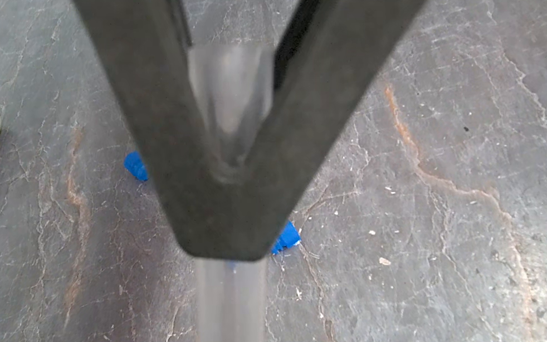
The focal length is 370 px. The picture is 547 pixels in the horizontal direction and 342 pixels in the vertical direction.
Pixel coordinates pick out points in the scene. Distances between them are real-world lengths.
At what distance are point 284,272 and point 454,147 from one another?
0.455 ft

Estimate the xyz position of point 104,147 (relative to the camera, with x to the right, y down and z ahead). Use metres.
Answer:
(-0.149, -0.019, 0.318)

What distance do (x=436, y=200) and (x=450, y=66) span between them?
0.355ft

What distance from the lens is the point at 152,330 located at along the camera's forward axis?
0.746 feet

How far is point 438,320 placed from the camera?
21.2 centimetres

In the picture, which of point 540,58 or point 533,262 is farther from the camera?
point 540,58

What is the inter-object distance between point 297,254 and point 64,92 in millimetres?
287

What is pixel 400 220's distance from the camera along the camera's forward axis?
0.809 feet

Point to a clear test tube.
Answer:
[232,328]

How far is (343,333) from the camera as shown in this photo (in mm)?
214

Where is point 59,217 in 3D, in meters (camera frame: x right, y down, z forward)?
(-0.176, 0.035, 0.286)

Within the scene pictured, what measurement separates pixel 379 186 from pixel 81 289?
0.220m

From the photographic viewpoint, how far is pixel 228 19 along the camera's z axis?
382 mm

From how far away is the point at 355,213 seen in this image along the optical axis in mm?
253

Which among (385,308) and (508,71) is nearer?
(385,308)

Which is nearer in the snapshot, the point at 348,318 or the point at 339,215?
the point at 348,318

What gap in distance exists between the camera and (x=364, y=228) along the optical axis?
0.811 feet

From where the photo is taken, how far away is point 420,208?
0.819 feet
